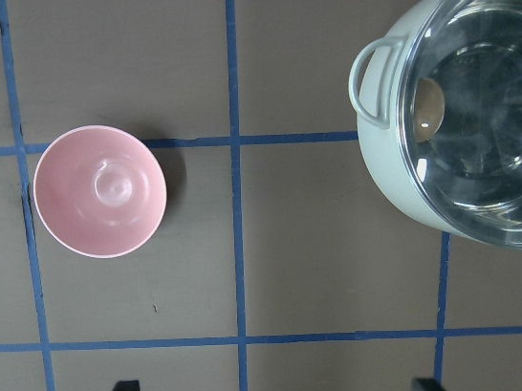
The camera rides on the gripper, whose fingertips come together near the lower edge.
Prompt: left or right for the lid at pixel (470, 81)
Response: right

Prompt: how far up or down should you move the gripper, in its own frame, to line up on the lid at pixel (470, 81)? (Unit: millimeters)
Response: 178 mm up

Prompt: Quick check: fingertips to the lid at pixel (470, 81), along the approach axis, how far? (Unit: millimeters)
Response: around 306 mm

